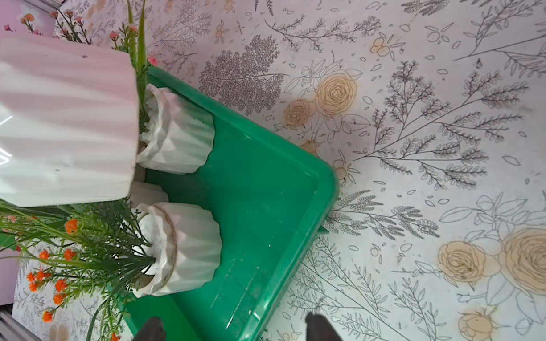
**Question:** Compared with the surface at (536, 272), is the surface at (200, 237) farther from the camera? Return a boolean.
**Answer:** true

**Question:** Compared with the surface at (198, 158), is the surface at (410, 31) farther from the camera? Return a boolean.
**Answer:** false

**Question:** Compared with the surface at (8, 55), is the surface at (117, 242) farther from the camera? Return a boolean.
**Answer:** true

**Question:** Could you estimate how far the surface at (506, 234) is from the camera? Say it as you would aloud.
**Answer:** two hundred twenty-five millimetres

